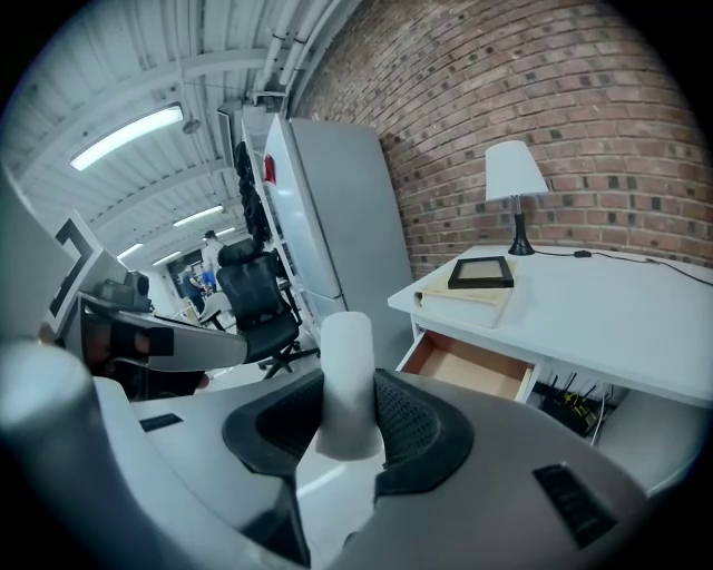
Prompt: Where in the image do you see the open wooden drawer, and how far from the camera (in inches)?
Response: [468, 369], 15.3 inches

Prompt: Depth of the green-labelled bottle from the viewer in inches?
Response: I can't spot any green-labelled bottle.

